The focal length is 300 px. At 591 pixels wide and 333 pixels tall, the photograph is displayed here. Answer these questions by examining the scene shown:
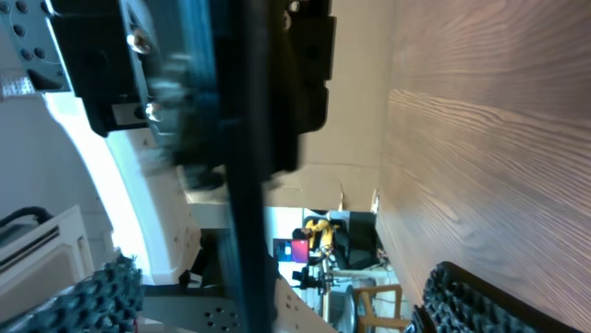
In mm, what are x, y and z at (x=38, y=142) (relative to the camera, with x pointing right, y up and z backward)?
(-2244, 194, -2612)

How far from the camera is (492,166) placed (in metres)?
0.36

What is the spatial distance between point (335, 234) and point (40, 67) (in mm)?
3728

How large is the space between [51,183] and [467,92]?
132.74 inches

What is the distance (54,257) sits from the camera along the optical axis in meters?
2.45

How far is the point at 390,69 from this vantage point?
2.687 feet

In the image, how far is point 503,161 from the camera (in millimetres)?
338

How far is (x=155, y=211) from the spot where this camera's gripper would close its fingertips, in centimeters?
18.4

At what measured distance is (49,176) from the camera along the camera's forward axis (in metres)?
2.69

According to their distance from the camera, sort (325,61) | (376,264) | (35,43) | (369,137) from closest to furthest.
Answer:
1. (325,61)
2. (35,43)
3. (369,137)
4. (376,264)

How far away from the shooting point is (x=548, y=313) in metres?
0.27

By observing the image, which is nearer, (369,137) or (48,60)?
(48,60)

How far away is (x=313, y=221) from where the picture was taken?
13.226 ft

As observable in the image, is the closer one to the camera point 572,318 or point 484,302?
point 484,302

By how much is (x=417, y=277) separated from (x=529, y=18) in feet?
1.51

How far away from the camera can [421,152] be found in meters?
0.58

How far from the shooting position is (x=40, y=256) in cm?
234.3

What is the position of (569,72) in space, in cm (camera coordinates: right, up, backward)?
(23.8, 7.9, -25.6)

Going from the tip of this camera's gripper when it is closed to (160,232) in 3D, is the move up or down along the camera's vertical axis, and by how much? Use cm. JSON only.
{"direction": "down", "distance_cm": 2.2}

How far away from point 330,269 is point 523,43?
2643mm

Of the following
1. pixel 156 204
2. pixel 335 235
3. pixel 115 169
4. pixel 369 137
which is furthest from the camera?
pixel 335 235

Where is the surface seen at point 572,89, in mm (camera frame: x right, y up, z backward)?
(238, 64, -252)

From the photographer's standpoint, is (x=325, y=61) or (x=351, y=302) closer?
(x=325, y=61)

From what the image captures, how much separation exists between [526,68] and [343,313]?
2167mm

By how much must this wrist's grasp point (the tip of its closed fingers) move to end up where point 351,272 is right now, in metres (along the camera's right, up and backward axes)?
(0.601, -1.068, -2.976)

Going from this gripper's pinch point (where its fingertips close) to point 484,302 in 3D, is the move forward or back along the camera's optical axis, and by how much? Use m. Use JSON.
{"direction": "back", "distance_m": 0.024}
